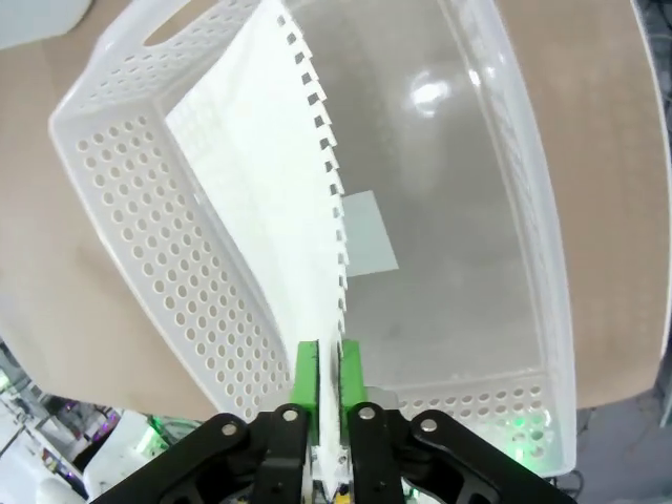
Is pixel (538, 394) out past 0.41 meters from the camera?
No
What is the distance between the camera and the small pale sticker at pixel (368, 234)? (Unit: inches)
Its depth is about 8.5 inches.
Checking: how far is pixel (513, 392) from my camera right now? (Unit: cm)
Roughly 22.2 centimeters from the viewpoint.
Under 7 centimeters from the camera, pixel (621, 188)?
No
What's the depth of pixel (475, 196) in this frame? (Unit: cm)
The camera is 18.5 centimeters from pixel (475, 196).
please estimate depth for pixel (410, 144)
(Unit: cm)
It's roughly 18.3 centimeters from the lens.
